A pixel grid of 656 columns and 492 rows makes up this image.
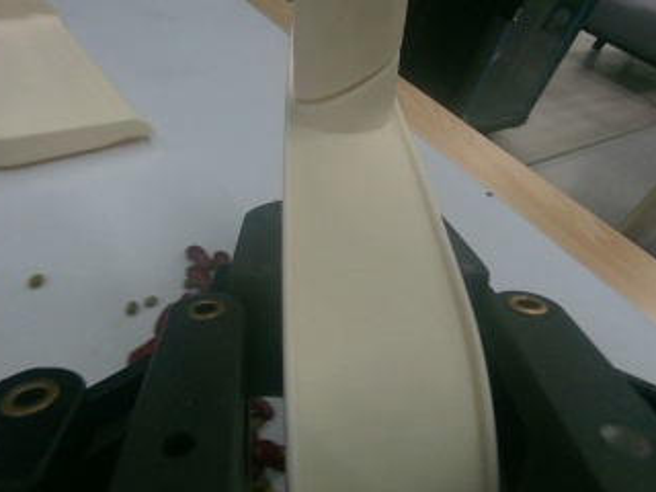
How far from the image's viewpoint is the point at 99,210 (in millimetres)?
211

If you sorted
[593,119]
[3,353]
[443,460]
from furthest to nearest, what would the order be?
[593,119], [3,353], [443,460]

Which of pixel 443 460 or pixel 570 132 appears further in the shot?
pixel 570 132

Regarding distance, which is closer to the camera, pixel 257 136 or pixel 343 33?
pixel 343 33

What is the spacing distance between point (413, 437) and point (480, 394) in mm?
12

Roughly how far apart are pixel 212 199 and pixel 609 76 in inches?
139.14

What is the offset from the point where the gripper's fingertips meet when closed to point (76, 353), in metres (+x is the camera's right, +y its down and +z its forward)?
(-0.096, 0.033, 0.047)

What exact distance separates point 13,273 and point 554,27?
5.990 feet

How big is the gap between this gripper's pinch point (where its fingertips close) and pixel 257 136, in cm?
19.8

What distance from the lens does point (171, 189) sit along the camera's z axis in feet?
0.76

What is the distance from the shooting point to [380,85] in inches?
4.02

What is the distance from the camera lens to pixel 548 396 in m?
0.06

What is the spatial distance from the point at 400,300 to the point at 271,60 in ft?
1.13

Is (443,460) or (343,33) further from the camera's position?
(343,33)

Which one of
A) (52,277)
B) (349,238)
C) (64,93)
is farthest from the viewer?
(64,93)

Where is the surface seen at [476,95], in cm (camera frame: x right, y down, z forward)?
(49.0, -50.0, 149.8)

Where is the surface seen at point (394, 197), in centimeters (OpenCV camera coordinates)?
(1.3, -1.0, 8.9)

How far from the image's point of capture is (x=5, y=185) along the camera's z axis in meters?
0.21

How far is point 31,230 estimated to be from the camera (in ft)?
0.63

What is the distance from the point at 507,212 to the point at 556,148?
1983mm

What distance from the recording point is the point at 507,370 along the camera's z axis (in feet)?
0.22

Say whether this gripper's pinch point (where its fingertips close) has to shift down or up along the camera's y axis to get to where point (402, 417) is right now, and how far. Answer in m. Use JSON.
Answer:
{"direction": "down", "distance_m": 0.017}

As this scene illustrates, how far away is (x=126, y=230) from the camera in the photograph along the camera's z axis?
0.675 feet

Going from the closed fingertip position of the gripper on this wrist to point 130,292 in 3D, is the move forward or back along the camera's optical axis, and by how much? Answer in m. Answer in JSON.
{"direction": "forward", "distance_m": 0.071}

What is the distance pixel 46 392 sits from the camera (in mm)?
60

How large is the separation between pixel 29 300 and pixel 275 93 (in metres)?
0.23

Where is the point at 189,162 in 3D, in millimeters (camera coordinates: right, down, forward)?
(-80, -48, 252)
